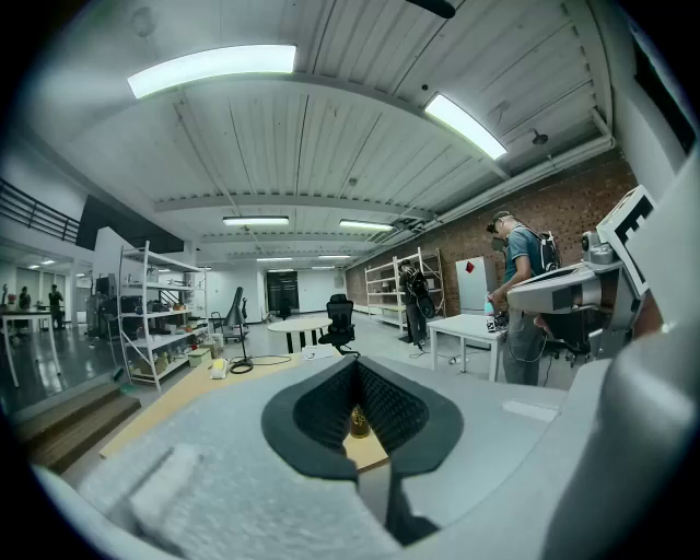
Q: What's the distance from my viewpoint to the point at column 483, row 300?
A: 212.1 centimetres.
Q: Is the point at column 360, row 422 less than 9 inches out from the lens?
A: No.
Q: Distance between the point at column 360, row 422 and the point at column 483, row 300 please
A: 265.6 centimetres.
